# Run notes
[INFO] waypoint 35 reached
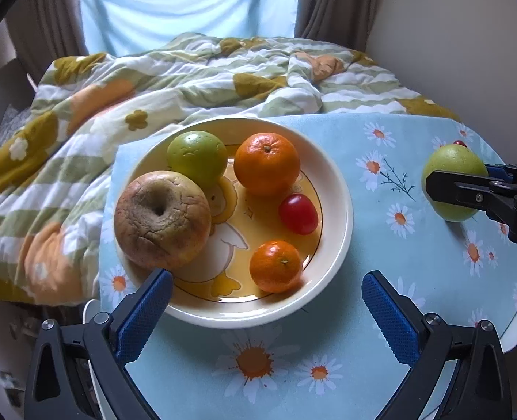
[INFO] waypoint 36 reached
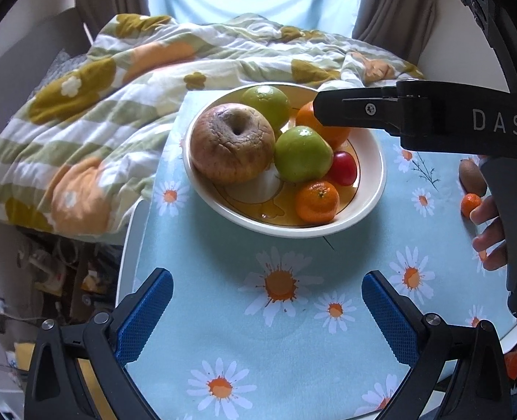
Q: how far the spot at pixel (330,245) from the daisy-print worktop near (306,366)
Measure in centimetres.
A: 10.8 cm
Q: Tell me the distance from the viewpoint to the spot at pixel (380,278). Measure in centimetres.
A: 9.3 cm
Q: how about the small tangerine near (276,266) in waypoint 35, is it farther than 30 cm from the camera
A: nope
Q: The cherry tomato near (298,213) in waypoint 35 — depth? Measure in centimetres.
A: 17.4 cm
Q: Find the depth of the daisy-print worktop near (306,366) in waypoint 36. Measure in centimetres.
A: 14.3 cm
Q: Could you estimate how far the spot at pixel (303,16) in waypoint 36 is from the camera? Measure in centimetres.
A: 99.8 cm
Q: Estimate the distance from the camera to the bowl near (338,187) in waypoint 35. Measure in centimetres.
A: 18.7 cm
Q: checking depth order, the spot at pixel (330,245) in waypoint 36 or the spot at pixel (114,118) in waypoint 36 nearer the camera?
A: the spot at pixel (330,245) in waypoint 36
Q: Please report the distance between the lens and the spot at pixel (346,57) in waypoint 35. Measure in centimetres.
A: 81.4 cm
